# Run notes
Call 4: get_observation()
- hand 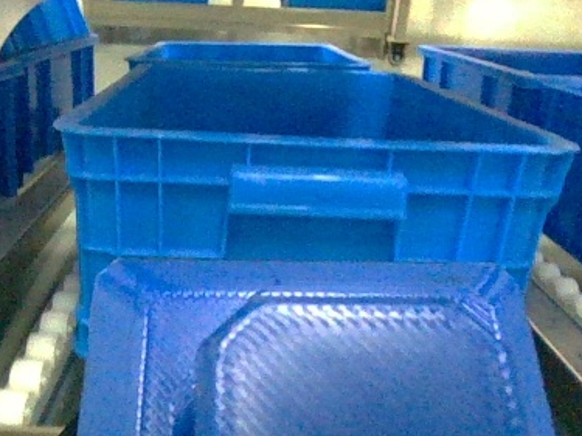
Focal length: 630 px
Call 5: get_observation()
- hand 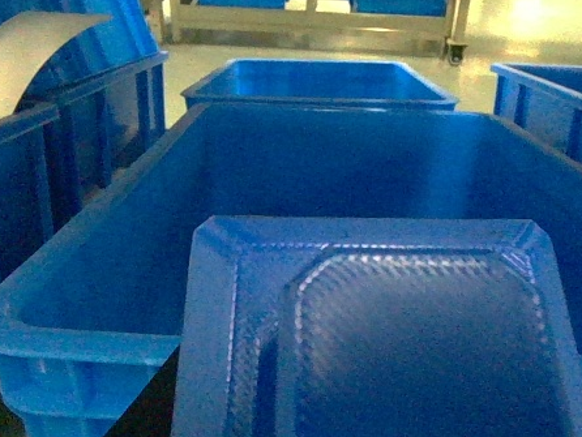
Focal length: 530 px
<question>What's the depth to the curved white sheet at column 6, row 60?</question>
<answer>502 mm</answer>
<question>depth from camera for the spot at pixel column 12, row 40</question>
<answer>516 mm</answer>
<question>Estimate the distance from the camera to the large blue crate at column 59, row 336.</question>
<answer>175 mm</answer>
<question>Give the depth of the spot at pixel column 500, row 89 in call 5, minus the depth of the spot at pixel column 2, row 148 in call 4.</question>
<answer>238 mm</answer>
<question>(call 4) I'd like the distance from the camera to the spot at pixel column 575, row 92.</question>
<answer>705 mm</answer>
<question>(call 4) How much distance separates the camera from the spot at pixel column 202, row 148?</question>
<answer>362 mm</answer>
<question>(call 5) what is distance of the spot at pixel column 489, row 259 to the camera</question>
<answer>65 mm</answer>
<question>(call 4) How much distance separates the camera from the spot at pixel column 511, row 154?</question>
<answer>383 mm</answer>
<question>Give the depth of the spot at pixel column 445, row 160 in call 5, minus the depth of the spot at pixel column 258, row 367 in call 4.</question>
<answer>498 mm</answer>
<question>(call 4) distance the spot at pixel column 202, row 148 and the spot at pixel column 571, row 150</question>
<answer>218 mm</answer>
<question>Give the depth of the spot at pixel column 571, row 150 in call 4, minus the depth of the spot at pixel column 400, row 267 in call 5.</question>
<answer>326 mm</answer>
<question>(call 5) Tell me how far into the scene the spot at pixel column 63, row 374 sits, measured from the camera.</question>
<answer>180 mm</answer>
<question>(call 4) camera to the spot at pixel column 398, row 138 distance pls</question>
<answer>745 mm</answer>
